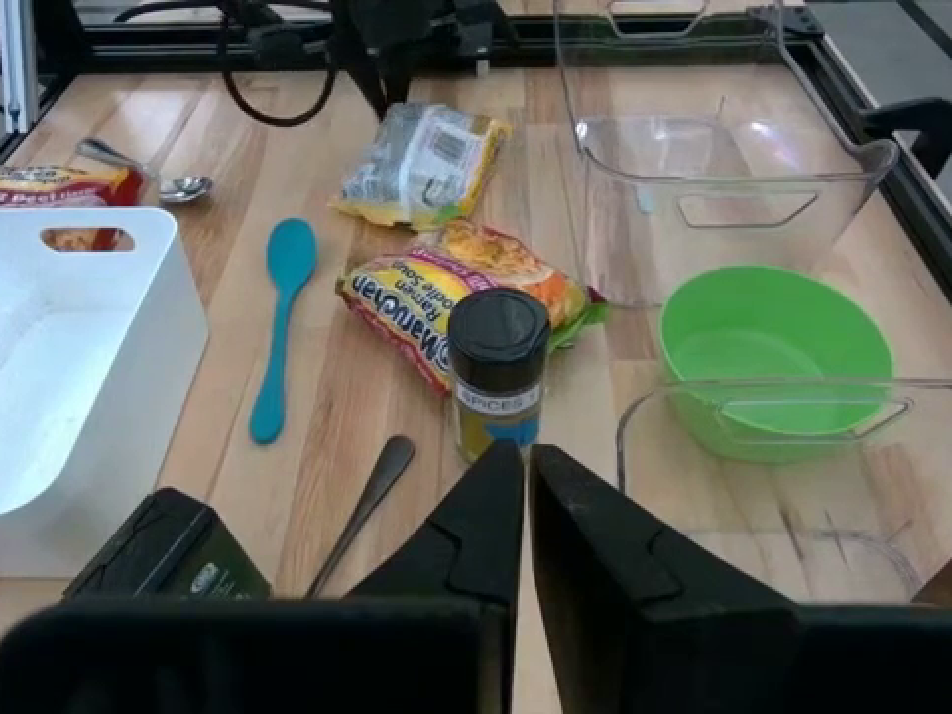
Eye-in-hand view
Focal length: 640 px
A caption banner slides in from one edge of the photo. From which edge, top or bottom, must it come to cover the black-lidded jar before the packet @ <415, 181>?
Bottom.
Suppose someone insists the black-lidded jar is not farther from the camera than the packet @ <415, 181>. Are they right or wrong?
Right.
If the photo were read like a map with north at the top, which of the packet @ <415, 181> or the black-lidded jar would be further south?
The black-lidded jar.
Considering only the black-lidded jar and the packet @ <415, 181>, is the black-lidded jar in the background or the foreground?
The foreground.
